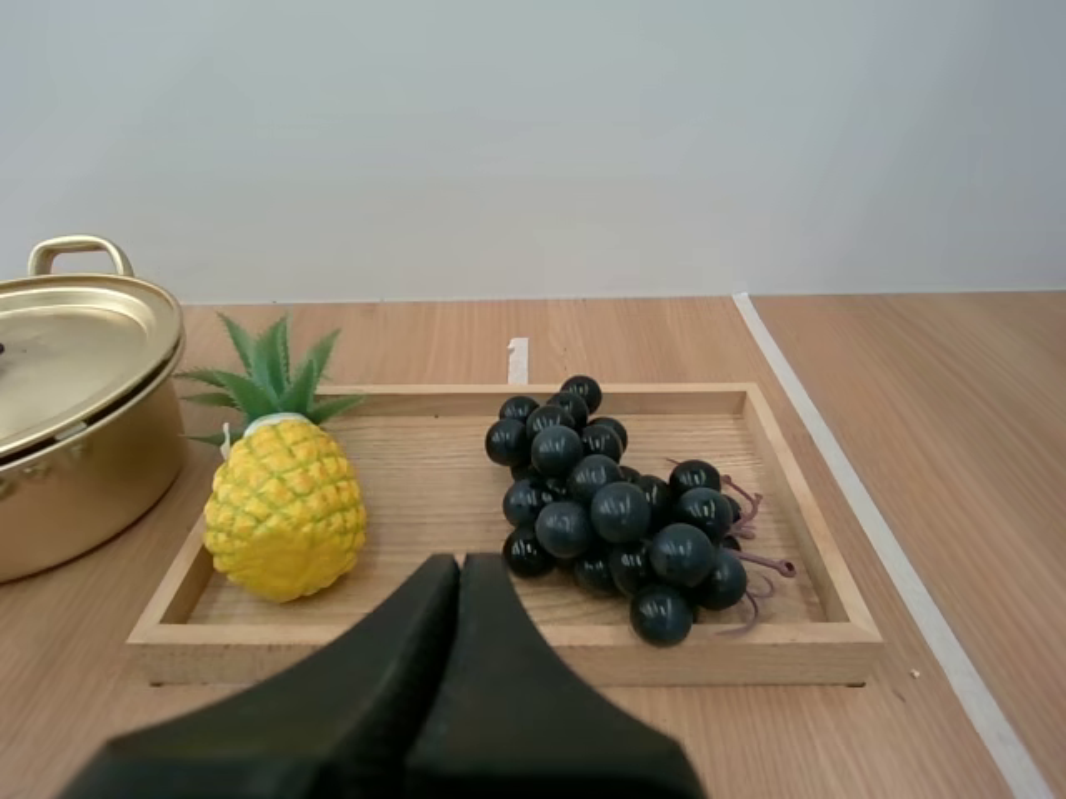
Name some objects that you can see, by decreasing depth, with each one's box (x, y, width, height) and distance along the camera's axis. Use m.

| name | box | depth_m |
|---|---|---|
| wooden tray | [128, 385, 753, 301] | 0.313 |
| gold metal pot | [0, 236, 185, 345] | 0.254 |
| yellow toy pineapple | [177, 315, 189, 288] | 0.223 |
| black grape bunch | [485, 376, 311, 272] | 0.214 |

